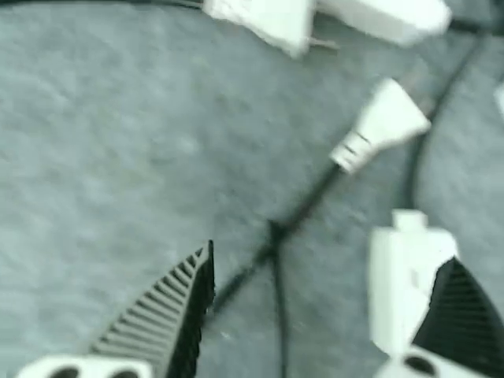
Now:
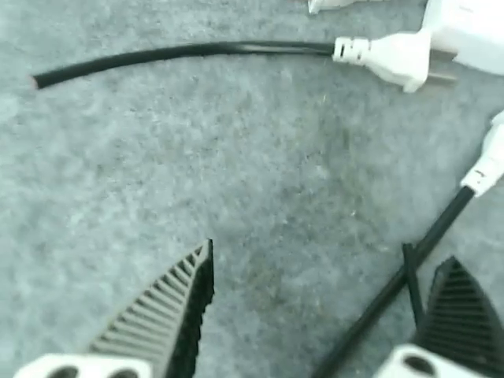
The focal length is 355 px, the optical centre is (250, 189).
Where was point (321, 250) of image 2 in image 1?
[193, 225]
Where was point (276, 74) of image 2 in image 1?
[148, 31]
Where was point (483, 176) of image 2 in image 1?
[351, 152]
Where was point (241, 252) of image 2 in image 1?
[109, 228]
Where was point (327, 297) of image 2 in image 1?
hidden
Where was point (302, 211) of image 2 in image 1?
[174, 186]
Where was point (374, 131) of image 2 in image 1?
[253, 101]
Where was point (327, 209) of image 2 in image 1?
[200, 184]
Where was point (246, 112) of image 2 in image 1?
[114, 75]
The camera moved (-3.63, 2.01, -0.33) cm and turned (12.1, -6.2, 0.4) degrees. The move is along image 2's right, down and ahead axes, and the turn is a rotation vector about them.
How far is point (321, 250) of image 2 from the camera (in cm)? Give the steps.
Match in image 1: (193, 225)
Lens distortion: small
Corrected for the turn = (193, 225) rotated by (-12.1, 6.2, -0.4) degrees = (231, 303)
Disparity in x = 231 - 321 = -90 px
Pixels from centre = 231 - 250 = -19 px
Depth = (focal length * move right - pixels from centre * move ahead) / disparity = (355 * (-3.63) - (-19) * (-0.33)) / (-90) = (-1288.65 - 6.27) / (-90) = -1294.92 / (-90) = 14.4 cm
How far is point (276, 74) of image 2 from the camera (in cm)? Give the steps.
Match in image 1: (148, 31)
Lens distortion: small
Corrected for the turn = (148, 31) rotated by (-12.1, 6.2, -0.4) degrees = (193, 117)
Disparity in x = 193 - 276 = -83 px
Pixels from centre = 193 - 250 = -57 px
Depth = (focal length * move right - pixels from centre * move ahead) / disparity = (355 * (-3.63) - (-57) * (-0.33)) / (-83) = (-1288.65 - 18.81) / (-83) = -1307.46 / (-83) = 15.8 cm
